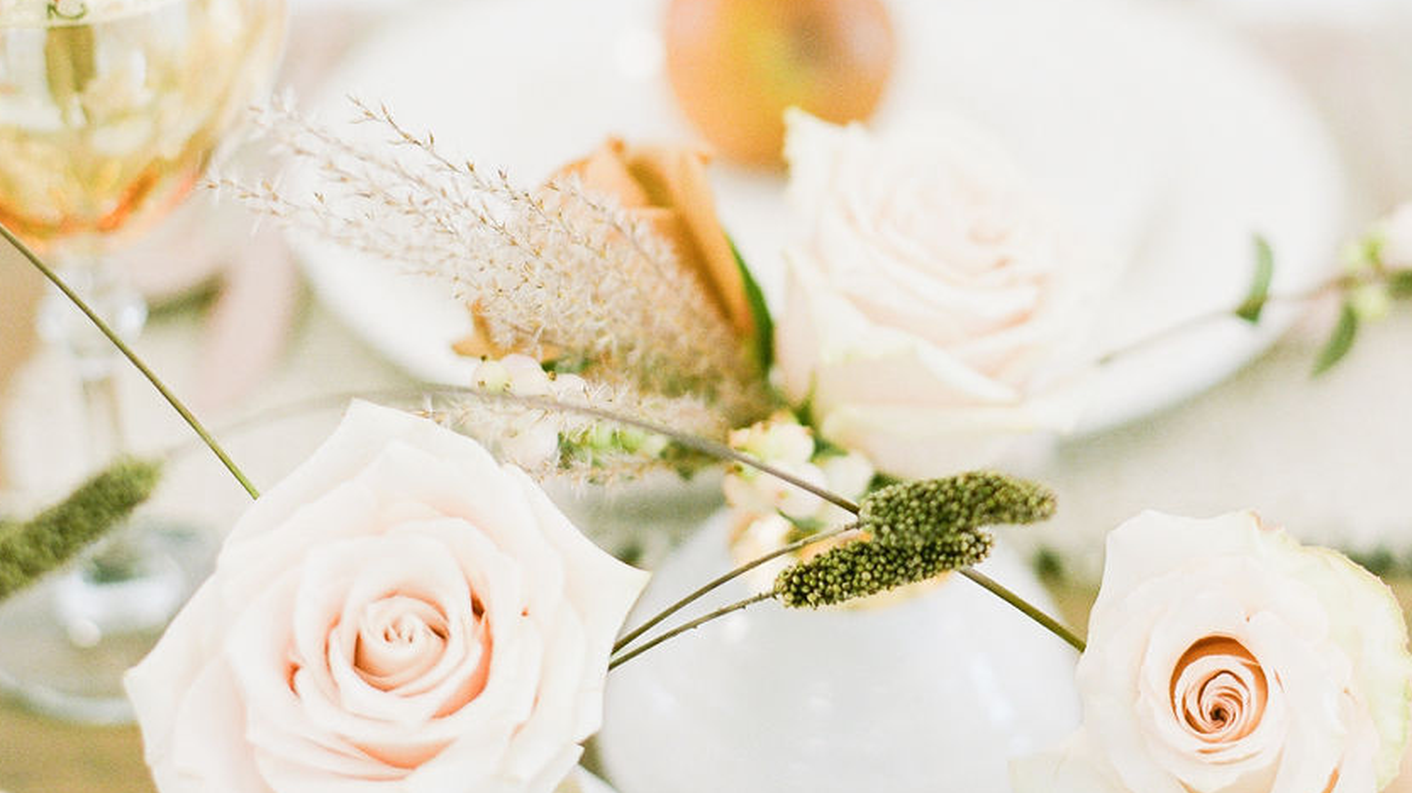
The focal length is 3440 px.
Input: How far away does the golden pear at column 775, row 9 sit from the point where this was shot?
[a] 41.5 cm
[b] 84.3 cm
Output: b
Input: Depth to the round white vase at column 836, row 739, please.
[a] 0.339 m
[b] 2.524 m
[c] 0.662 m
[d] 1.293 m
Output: c
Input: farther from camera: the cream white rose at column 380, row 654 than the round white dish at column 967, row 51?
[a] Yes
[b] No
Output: b
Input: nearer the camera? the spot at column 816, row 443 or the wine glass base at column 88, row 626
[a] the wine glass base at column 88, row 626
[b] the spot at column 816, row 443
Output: b
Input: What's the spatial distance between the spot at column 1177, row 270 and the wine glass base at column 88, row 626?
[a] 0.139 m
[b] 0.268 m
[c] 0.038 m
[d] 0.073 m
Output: b
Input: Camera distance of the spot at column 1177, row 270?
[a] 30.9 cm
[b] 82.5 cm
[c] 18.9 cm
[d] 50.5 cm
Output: b
